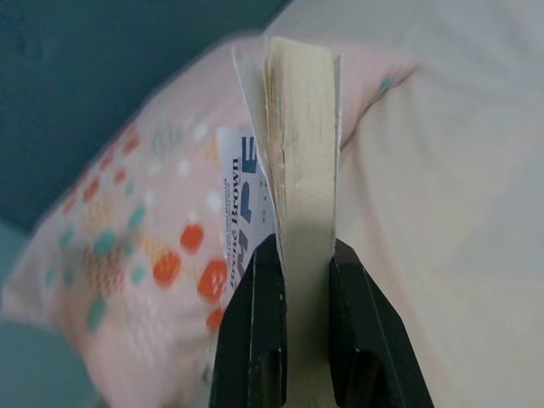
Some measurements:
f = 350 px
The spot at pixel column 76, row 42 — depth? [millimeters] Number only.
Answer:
537
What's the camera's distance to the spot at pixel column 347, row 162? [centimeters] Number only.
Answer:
48
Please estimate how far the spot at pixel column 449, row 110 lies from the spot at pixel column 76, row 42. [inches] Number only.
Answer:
22
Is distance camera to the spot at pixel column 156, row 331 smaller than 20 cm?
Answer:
No
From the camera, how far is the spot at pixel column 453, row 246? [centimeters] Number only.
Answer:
36
